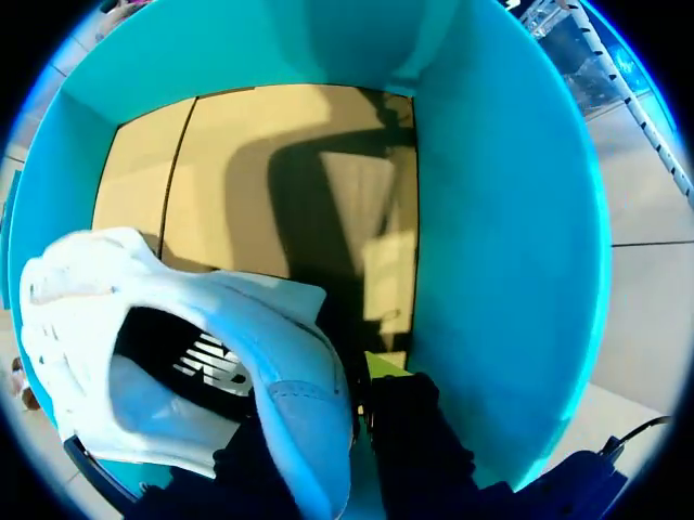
Need depth of the point at 307,140 from the camera.
=> 15.9 cm
Compute the depth of the shoebox at pixel 249,163 in camera coordinates.
=> 15.5 cm
Can you estimate how far the point at 300,121 is from the shoebox at pixel 249,163?
=> 5.3 cm
Identify the one closer to the camera: the point at 300,121 or the point at 432,360.
=> the point at 432,360
Estimate how far from the lens the point at 358,181 is.
=> 16.1 cm
Tell me how far into the scene the point at 426,371 sits, measured from the camera.
=> 13.1 cm
I need the actual distance from the point at 323,200 to the point at 358,181, not the on-screen one.
=> 3.0 cm
Estimate the distance that separates the point at 428,235 and the point at 307,140.
=> 11.6 cm
